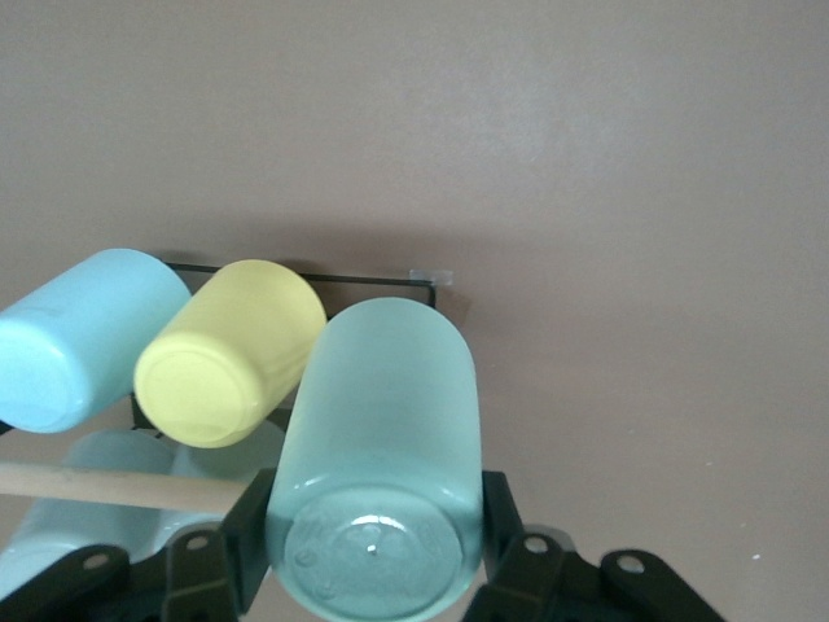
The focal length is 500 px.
**Any idea how wide the yellow cup at (227, 350) is? I need it in m.**
approx. 0.06 m

**Which one is more in the foreground, the yellow cup at (227, 350) or the tumbler at (377, 428)?**
the tumbler

**Longest side of the yellow cup at (227, 350) — how long? I need it in m.**
approx. 0.10 m

**Next, the distance between the yellow cup at (227, 350) and the tumbler at (377, 428). I need it in m.**
approx. 0.10 m

